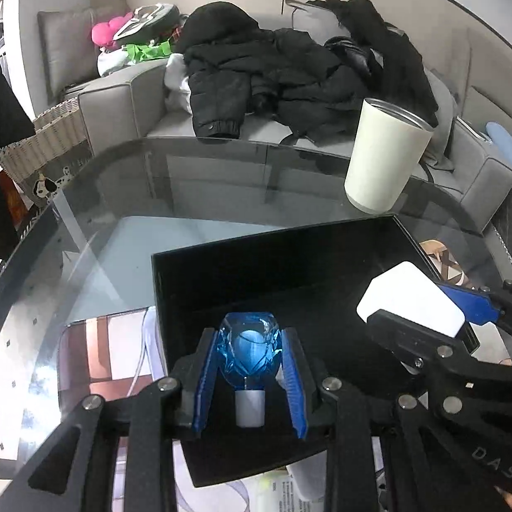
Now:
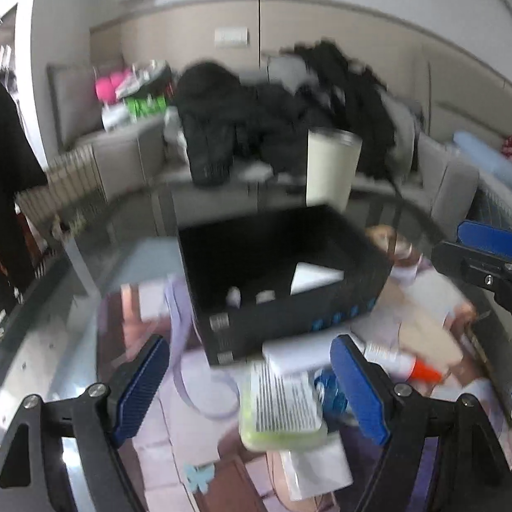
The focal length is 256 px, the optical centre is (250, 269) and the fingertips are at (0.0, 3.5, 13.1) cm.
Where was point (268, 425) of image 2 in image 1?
out of view
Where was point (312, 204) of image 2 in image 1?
[364, 206]
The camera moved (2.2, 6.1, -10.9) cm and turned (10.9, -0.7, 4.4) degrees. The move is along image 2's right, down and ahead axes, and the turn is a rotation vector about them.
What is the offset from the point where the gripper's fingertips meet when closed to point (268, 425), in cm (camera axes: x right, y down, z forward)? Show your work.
Match in image 1: out of view, so can't triangulate
Depth ≈ 13.5 cm
Right of the camera ≈ 1.1 cm
Down from the camera ≈ 9.5 cm
Offset = (right, down, depth) − fingertips = (1.1, 9.5, 13.5) − (0.0, 3.5, 13.1) = (1.1, 6.0, 0.4) cm
Between the fingers? no
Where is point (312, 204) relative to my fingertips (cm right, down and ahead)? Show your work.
Match in image 1: (364, 206)
Lens distortion: too large to triangulate
Depth ≈ 27.8 cm
Right of the camera ≈ 7.0 cm
Down from the camera ≈ -7.4 cm
Offset = (right, down, depth) − fingertips = (7.0, -7.4, 27.8) − (0.0, 3.5, 13.1) = (7.0, -10.9, 14.7) cm
Between the fingers? no
